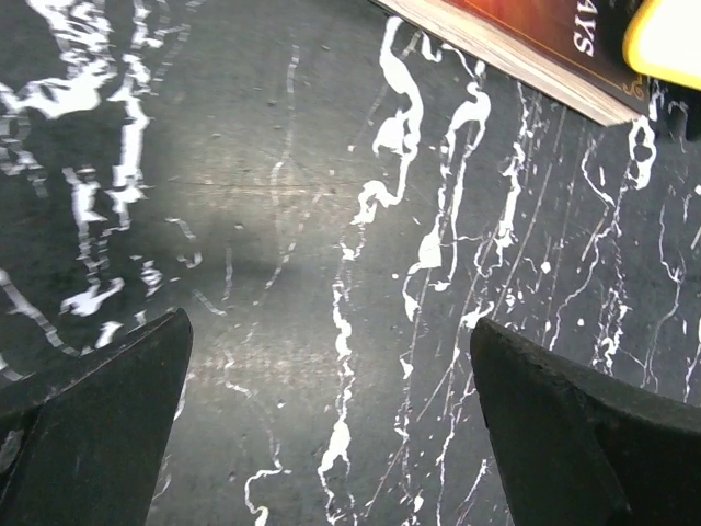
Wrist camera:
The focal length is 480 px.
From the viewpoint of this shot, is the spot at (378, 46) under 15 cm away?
no
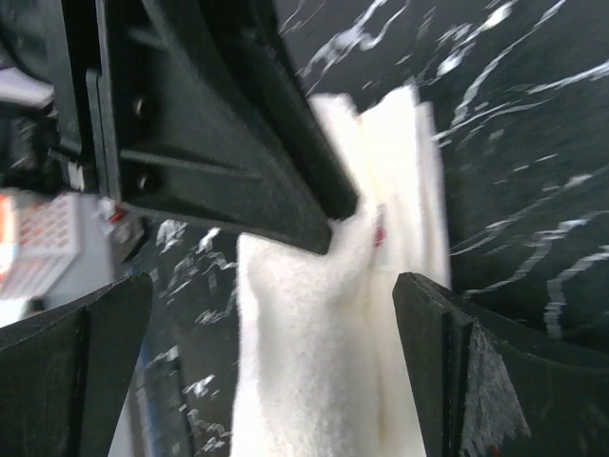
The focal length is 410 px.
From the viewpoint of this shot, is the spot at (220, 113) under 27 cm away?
yes
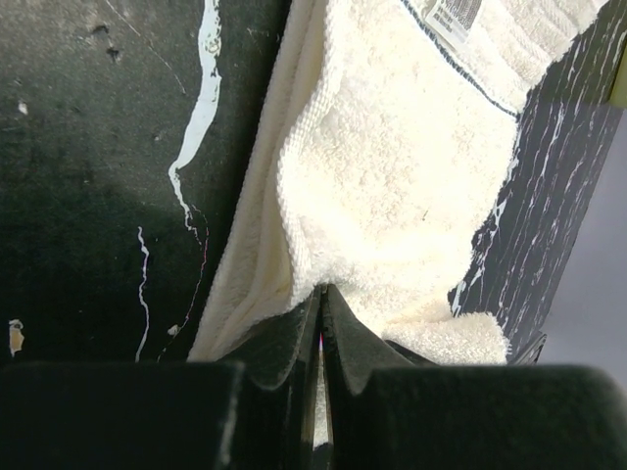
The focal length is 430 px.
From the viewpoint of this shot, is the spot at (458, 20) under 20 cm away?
yes
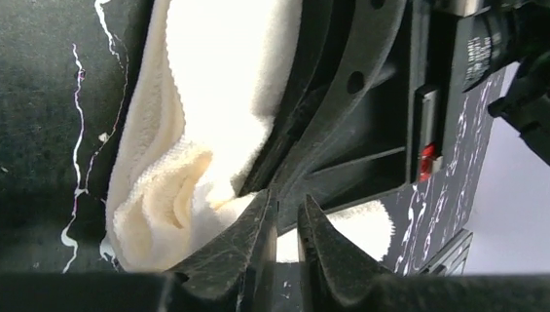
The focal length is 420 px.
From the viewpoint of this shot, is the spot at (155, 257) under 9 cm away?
no
